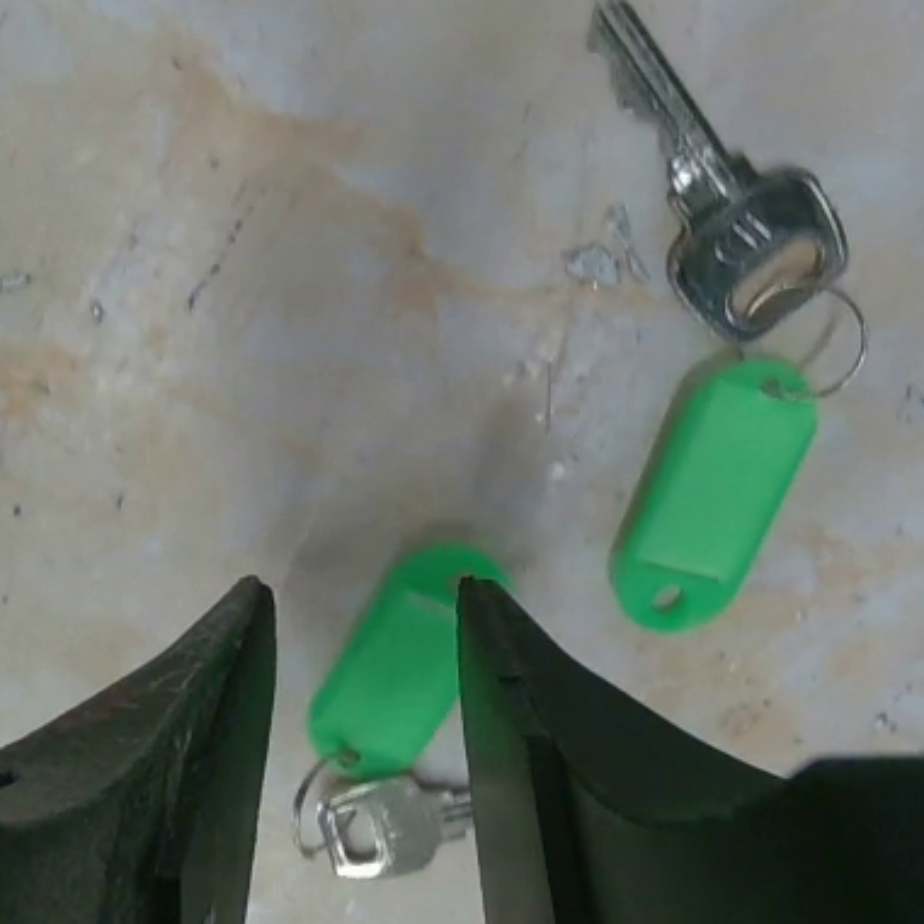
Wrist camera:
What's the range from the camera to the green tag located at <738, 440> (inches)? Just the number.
5.7
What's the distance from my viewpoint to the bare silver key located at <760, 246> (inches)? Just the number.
5.5
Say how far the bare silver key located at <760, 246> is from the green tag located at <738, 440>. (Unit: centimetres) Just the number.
2.9
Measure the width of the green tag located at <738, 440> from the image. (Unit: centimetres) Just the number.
2.1
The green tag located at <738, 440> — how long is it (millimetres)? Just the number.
48
